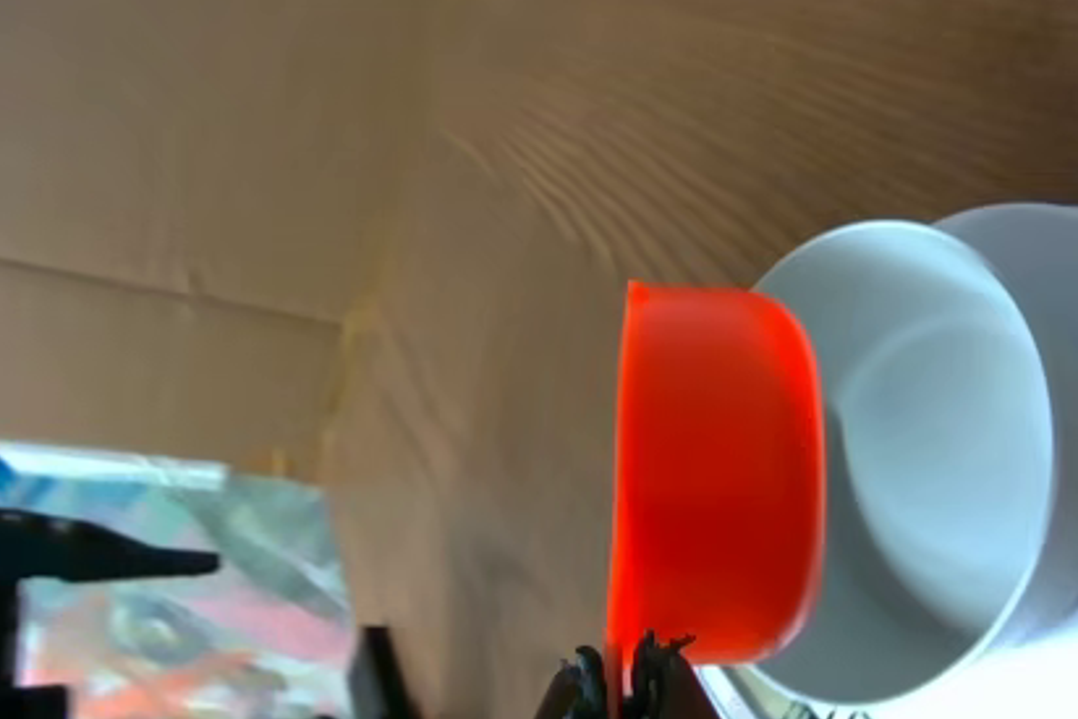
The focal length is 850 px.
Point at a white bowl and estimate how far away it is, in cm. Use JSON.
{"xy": [964, 406], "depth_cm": 22.9}
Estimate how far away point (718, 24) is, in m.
0.430
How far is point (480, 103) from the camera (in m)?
0.725
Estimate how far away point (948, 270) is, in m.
0.206
